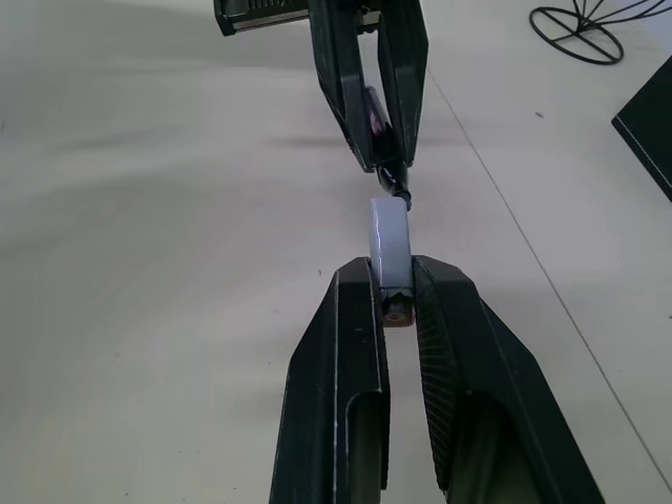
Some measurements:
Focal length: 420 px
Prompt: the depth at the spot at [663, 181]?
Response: about 0.360 meters

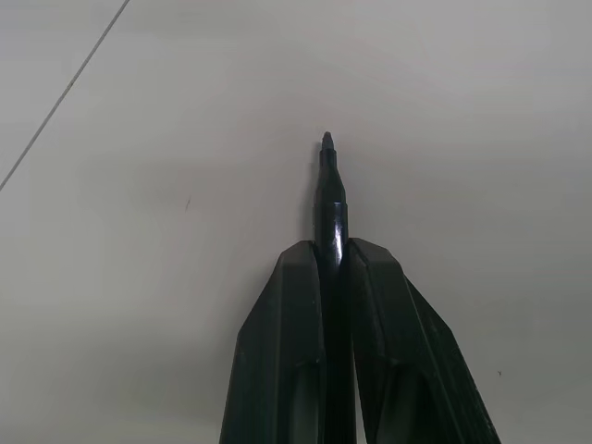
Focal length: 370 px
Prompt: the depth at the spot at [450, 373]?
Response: about 0.059 meters

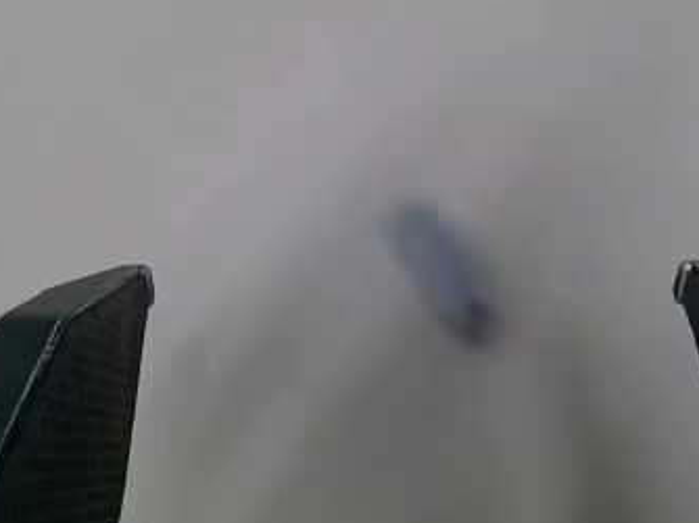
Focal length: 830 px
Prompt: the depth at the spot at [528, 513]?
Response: about 0.143 meters

